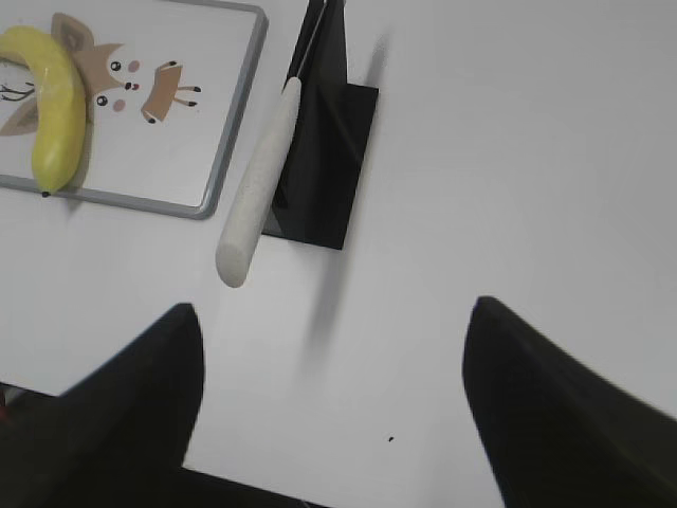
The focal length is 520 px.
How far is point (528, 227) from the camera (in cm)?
42.0
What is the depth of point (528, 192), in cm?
42.9
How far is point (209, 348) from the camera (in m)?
0.40
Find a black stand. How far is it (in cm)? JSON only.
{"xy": [321, 174], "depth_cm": 41.3}
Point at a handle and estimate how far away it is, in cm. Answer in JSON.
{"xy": [243, 228], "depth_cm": 27.6}
